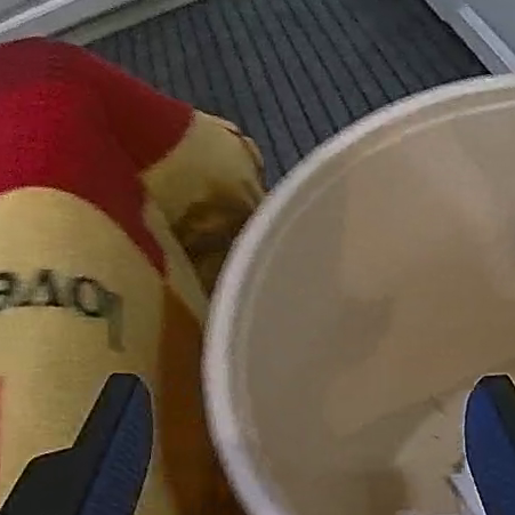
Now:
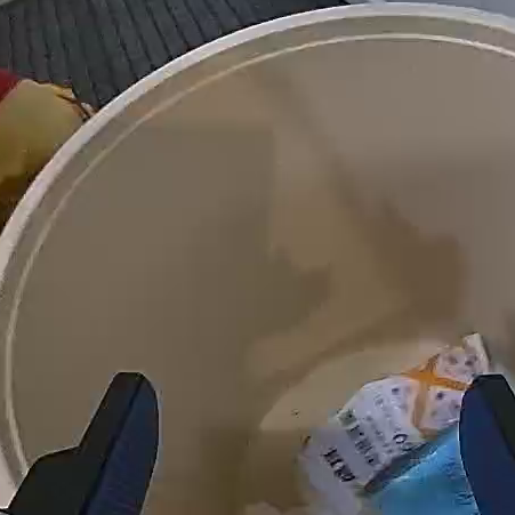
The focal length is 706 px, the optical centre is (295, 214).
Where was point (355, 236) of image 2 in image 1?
[513, 277]
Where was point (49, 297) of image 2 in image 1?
[268, 318]
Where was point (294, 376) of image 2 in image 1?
[441, 402]
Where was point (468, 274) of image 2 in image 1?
out of view
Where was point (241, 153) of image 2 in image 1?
[429, 197]
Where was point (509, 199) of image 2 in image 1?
out of view
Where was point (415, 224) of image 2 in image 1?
out of view
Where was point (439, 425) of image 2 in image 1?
out of view
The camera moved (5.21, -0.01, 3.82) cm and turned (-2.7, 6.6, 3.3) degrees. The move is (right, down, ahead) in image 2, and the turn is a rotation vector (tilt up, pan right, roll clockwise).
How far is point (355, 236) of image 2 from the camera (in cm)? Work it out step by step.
Match in image 1: (513, 277)
Lens distortion: too large to triangulate
Depth: about 38.9 cm
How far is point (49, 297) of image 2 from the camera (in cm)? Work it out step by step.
Match in image 1: (268, 318)
Lens distortion: too large to triangulate
Depth: about 26.5 cm
